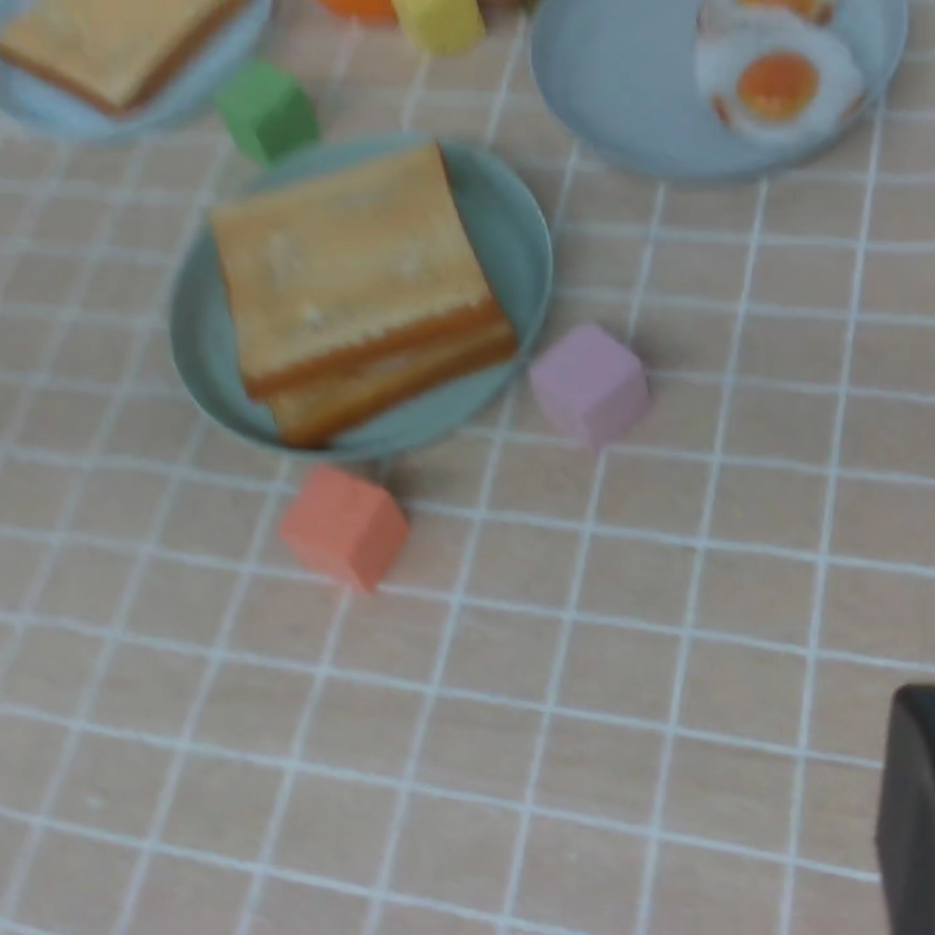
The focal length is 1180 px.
**How wide is the toast near (347,261), for grasping purposes? Give it in mm. Tell me briefly.**
Around 109 millimetres across.

